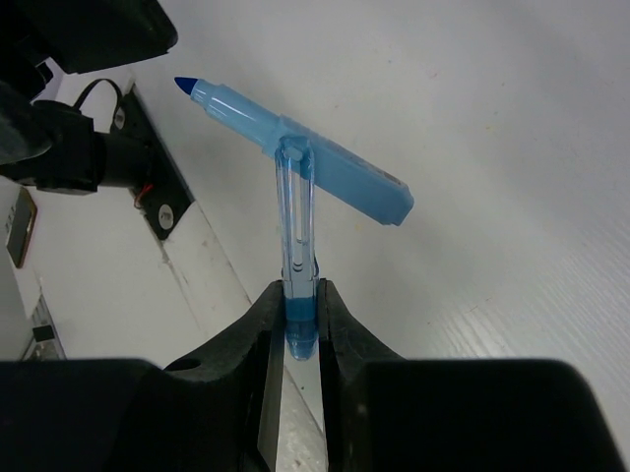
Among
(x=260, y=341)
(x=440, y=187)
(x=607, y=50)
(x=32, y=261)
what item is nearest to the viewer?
(x=260, y=341)

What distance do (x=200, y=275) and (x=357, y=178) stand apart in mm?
357

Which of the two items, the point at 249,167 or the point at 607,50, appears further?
the point at 249,167

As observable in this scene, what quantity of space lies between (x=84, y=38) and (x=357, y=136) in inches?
8.37

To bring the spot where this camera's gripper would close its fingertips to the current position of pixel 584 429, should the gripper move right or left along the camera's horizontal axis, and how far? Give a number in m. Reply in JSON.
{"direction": "right", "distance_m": 0.026}

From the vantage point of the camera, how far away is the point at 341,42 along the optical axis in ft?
0.987

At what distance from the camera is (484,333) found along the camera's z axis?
0.813 ft

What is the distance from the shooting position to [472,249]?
0.818ft

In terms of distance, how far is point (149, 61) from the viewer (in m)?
0.478

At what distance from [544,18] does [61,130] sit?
398mm

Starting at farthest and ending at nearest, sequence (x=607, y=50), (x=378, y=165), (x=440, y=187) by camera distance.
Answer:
(x=378, y=165) > (x=440, y=187) > (x=607, y=50)

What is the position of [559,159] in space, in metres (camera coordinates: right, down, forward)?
(0.136, -0.044, 0.216)

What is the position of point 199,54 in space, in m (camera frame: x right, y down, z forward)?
(-0.126, -0.198, 0.413)

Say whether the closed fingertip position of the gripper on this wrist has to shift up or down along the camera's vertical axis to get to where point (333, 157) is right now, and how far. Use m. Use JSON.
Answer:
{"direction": "up", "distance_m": 0.043}

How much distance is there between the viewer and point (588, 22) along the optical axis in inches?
8.03

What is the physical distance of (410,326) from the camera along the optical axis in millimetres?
280

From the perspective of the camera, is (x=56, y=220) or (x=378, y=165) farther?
(x=56, y=220)

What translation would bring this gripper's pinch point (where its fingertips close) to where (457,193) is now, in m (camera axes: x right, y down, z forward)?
(0.097, -0.049, 0.104)

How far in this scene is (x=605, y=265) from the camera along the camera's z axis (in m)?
0.206

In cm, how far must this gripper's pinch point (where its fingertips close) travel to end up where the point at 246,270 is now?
25.1

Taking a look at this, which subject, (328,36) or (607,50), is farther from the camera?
(328,36)

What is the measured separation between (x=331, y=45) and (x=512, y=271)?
0.216 metres

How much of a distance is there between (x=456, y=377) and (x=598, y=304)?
0.743ft

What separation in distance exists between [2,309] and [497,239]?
100.6 centimetres

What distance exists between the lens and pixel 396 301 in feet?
0.940

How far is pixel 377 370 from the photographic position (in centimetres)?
3.3

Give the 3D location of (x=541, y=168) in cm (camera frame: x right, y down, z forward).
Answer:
(12.9, -4.0, 22.2)
